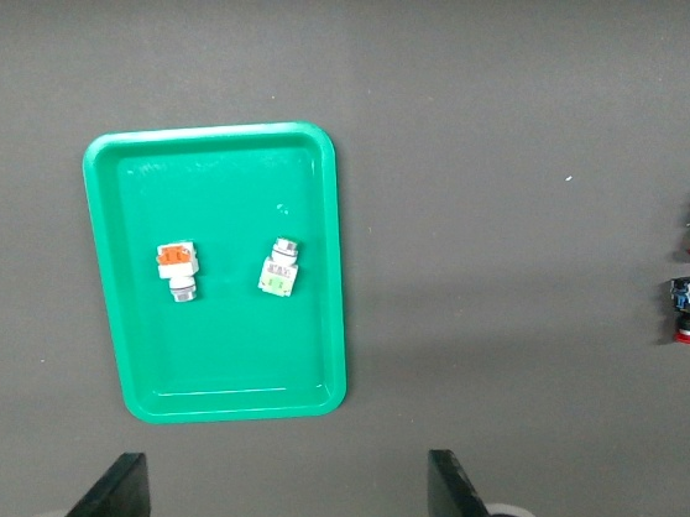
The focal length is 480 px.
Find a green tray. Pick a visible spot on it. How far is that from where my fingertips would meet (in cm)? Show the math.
Where the fingertips would meet: at (290, 483), depth ≈ 16.4 cm
Green tray: at (238, 353), depth ≈ 58.0 cm
Ahead = object depth - fingertip depth = 58.0 - 16.4 = 41.6 cm
Right of the fingertips ≈ -8.9 cm
Down from the fingertips ≈ -0.1 cm
Distance = √(ahead² + right² + down²) = √(41.6² + (-8.9)² + (-0.1)²) = 42.5 cm
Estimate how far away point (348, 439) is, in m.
0.612
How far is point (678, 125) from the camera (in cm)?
51.7
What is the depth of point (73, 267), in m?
0.552
